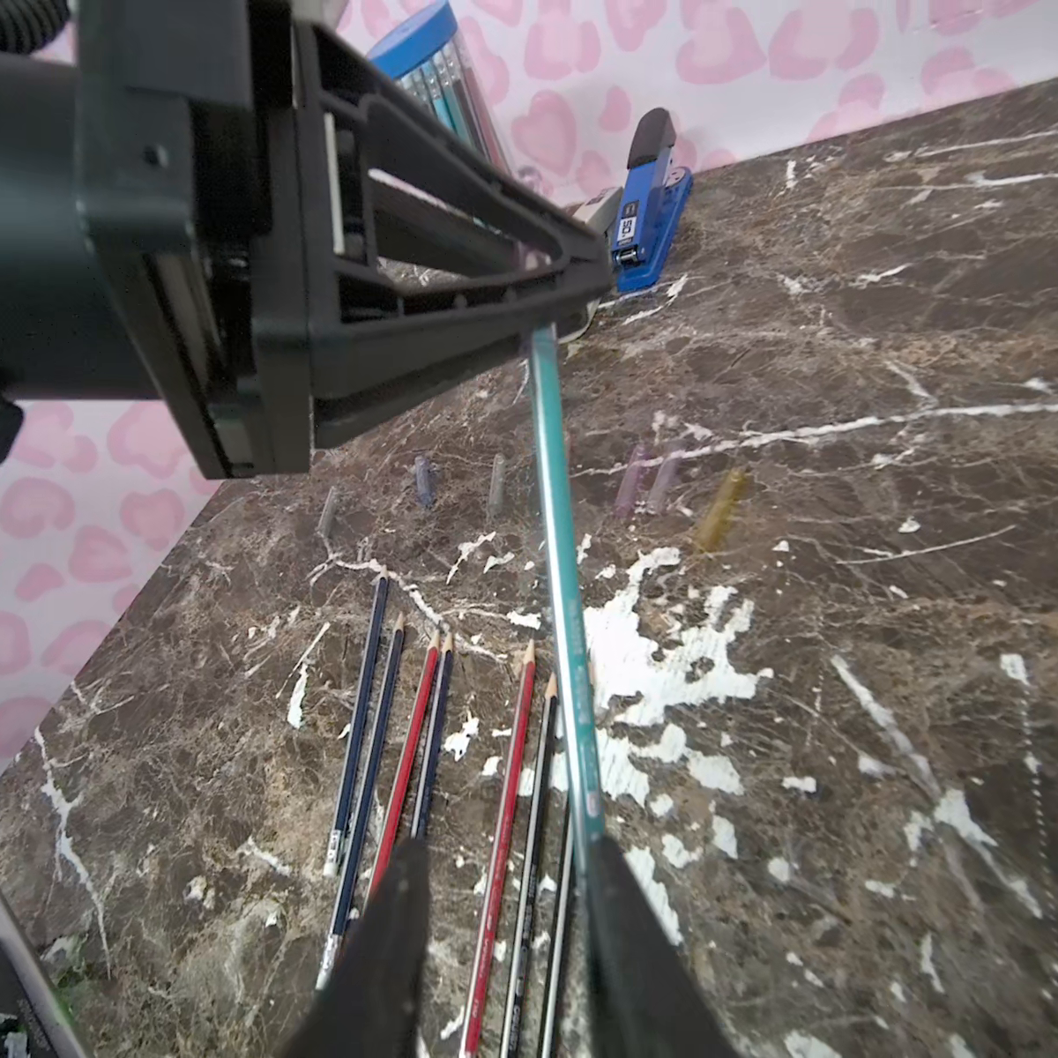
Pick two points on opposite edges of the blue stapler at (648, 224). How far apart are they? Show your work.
True span ≈ 14.6 cm
Opposite edges: (635, 290), (670, 120)
Span in the image = sqrt((670 - 635)^2 + (290 - 120)^2) = 174 px
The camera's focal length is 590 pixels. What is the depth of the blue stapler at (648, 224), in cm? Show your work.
Depth = focal length * true span / span in the image = 590 * 14.6 / 174 = 49.5 cm
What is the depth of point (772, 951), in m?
0.203
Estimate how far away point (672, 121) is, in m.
0.492
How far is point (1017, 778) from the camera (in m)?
0.199
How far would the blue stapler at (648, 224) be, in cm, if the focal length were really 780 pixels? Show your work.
Depth = focal length * true span / span in the image = 780 * 14.6 / 174 = 65.4 cm
